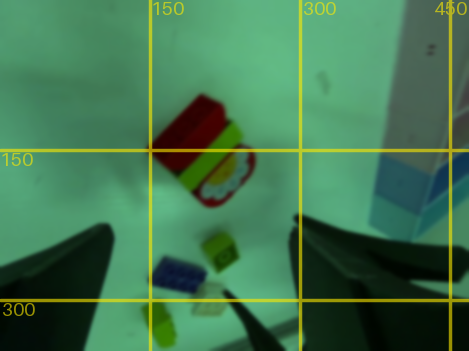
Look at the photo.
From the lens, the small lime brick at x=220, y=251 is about 326 millimeters away.
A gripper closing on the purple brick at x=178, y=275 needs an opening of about 33 millimeters.
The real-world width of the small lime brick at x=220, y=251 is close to 35 millimeters.
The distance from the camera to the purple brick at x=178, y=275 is 323 millimeters.
